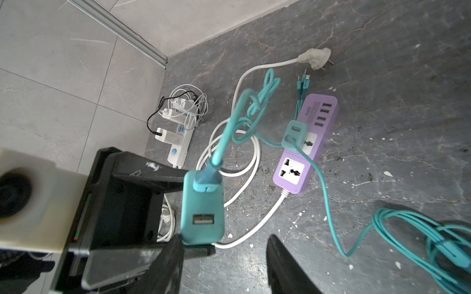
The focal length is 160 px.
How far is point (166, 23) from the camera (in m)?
0.57
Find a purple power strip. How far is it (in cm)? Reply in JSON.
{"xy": [319, 110], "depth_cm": 26.9}
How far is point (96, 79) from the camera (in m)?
0.60
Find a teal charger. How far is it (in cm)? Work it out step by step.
Pixel: (202, 226)
Endpoints: (181, 207), (223, 207)
Apparent size = 223 - 181 = 42 px
Real size ≈ 2.5 cm
Depth = focal length · real size / apparent size = 160 · 2.5 / 42 = 9.5 cm
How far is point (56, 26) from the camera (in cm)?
51.7
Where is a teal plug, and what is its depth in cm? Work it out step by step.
Pixel: (296, 130)
Endpoints: (289, 150), (300, 122)
Apparent size = √((300 - 289)² + (150 - 122)²) = 30 px
Real size ≈ 4.2 cm
Depth = focal length · real size / apparent size = 160 · 4.2 / 30 = 22.4 cm
